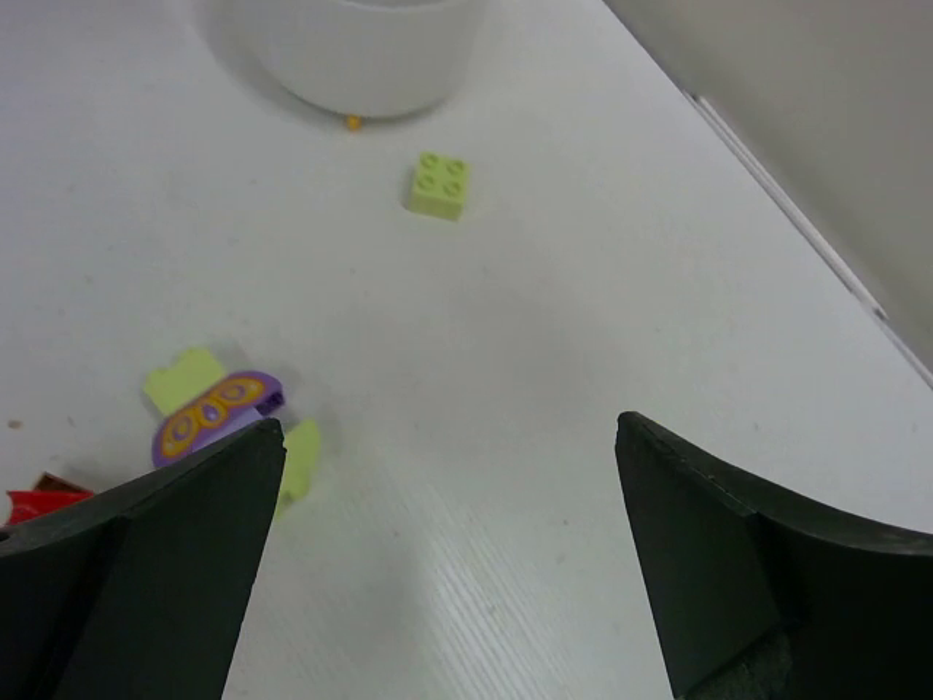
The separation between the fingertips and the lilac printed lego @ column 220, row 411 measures 15 cm.
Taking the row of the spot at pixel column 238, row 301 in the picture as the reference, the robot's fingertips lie below it.
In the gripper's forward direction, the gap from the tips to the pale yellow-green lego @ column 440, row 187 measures 22 cm.
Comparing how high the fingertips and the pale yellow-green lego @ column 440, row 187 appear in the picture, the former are lower.
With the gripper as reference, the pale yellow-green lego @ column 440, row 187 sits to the left.
